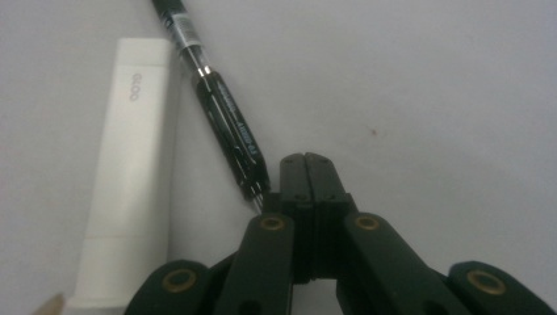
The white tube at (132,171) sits 8.8 cm from the camera.
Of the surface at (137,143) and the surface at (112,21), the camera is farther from the surface at (112,21).
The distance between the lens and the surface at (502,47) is 13.5 cm.
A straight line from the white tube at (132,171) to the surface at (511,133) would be 15.3 cm long.
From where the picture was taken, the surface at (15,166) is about 10.9 cm away.
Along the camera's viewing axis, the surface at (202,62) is 11.9 cm out.
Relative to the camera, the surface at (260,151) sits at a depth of 11.3 cm.
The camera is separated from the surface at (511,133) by 12.4 cm.
